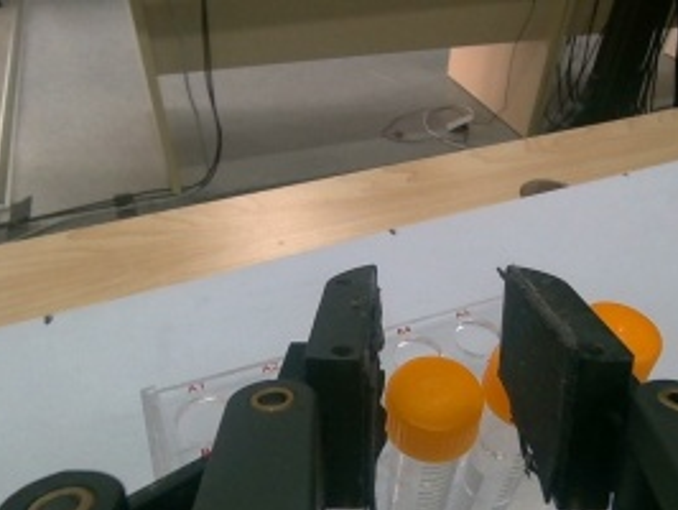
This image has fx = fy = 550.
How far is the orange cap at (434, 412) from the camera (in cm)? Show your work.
Real size ≈ 1.9 cm
Endpoints: (434, 358), (434, 460)
Apparent size = 460 − 358 = 102 px
Distance = focal length × real size / apparent size = 550 × 1.9 / 102 = 10.2 cm
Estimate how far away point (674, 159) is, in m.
0.482
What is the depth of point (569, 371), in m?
0.077
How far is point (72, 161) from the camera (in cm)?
163.9
